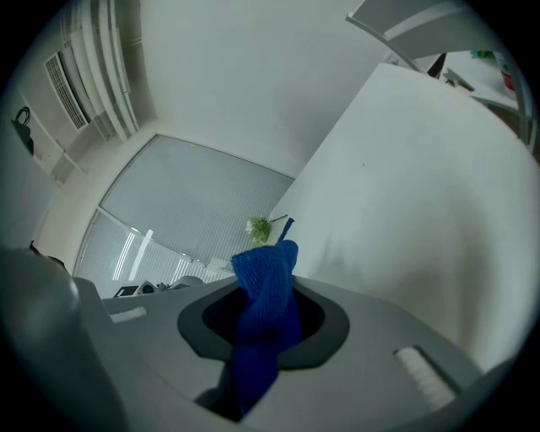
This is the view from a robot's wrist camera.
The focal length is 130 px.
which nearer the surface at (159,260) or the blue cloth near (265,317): The blue cloth near (265,317).
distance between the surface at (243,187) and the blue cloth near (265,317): 1203 mm.
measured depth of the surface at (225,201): 1109 mm.
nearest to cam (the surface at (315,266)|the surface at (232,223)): The surface at (315,266).
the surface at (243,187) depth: 1199 mm.
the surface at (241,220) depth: 1076 mm.
